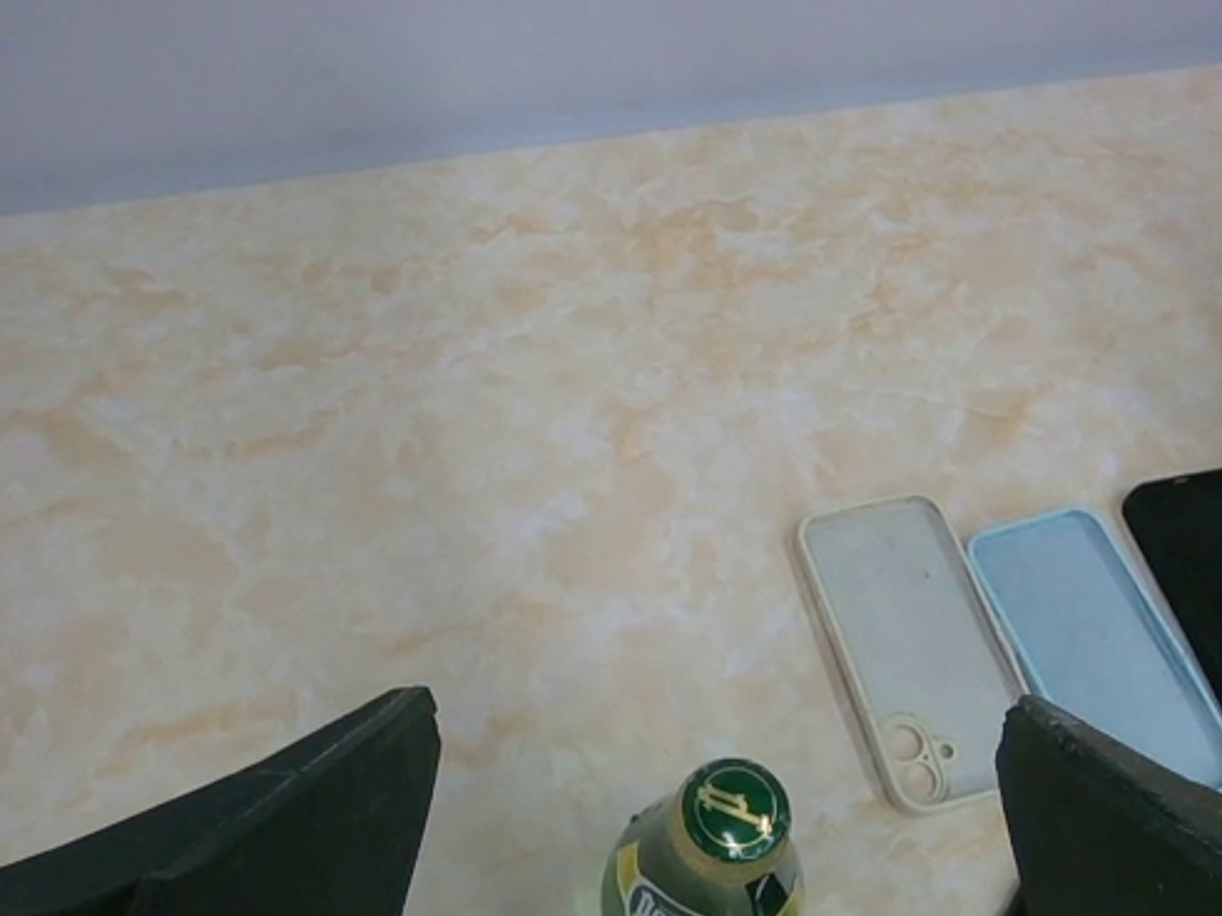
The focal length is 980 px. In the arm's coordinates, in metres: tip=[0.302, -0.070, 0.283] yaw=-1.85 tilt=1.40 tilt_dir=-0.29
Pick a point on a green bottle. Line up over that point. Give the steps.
Green bottle: at (700, 874)
Spot straight below the gripper: (689, 863)
Gap right in the image ≈ 0.003 m
Gap up in the image ≈ -0.001 m
Image right, in the arm's axes = (cos(yaw), sin(yaw)) = (cos(-1.85), sin(-1.85)) = (-0.276, -0.961)
Image up, in the arm's axes = (-sin(yaw), cos(yaw)) = (0.961, -0.276)
Move = gap right × image right + gap up × image up = 0.003 × (-0.276, -0.961) + (-0.001) × (0.961, -0.276) = (-0.002, -0.003) m
Target = tip + move = (0.302, -0.070) + (-0.002, -0.003) = (0.300, -0.073) m
Distance to move = √((-0.002)² + (-0.003)²) = 0.004 m
Lined up already (within 0.02 m)? 0.004 < 0.02, so yes
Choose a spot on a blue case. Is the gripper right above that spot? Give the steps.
Blue case: at (1093, 643)
Spot straight below the gripper: (689, 863)
Gap right in the image ≈ 0.194 m
Gap up in the image ≈ 0.151 m
Image right, in the arm's axes = (cos(yaw), sin(yaw)) = (cos(-1.85), sin(-1.85)) = (-0.276, -0.961)
Image up, in the arm's axes = (-sin(yaw), cos(yaw)) = (0.961, -0.276)
Move = gap right × image right + gap up × image up = 0.194 × (-0.276, -0.961) + 0.151 × (0.961, -0.276) = (0.092, -0.228) m
Target = tip + move = (0.302, -0.070) + (0.092, -0.228) = (0.394, -0.298) m
Distance to move = √(0.092² + (-0.228)²) = 0.246 m
Lined up (within 0.02 m)? 0.246 ≥ 0.02, so no
